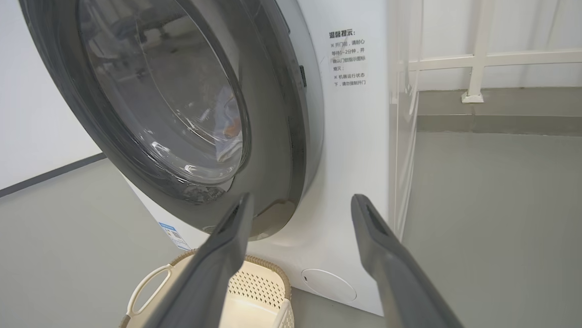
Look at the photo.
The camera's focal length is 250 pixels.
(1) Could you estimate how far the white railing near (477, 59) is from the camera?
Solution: About 29 in
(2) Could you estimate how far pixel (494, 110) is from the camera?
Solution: About 30 in
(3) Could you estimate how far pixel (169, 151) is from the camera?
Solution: About 17 in
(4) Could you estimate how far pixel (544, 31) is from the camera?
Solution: About 26 in
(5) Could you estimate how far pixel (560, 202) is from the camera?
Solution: About 21 in
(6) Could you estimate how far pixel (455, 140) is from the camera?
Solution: About 31 in
